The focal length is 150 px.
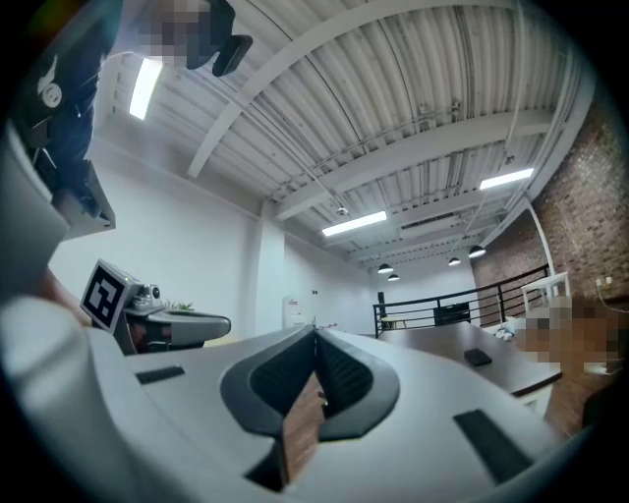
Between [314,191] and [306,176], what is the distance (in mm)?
298

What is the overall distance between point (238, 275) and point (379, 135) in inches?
114.98

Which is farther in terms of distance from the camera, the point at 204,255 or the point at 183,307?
the point at 204,255

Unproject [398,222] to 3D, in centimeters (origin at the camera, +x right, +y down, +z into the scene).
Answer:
(198.5, -60.4, 323.6)

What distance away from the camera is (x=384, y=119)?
138.2 centimetres

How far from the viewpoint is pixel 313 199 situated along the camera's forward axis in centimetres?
232.7

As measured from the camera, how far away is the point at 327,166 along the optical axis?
2.127 metres

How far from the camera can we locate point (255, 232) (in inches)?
104.59

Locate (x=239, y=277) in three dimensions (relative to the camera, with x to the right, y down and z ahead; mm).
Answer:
(-1231, 483, 2229)

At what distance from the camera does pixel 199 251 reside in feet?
5.903

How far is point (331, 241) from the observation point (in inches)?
164.29

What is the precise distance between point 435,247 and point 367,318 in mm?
4168

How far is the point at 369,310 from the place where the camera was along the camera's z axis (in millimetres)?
6450

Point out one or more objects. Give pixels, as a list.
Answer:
- table [442,346]

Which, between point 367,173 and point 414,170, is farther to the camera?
point 414,170

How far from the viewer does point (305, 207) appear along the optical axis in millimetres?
2511

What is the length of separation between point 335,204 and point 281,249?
1435mm

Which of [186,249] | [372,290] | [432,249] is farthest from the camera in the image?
[372,290]
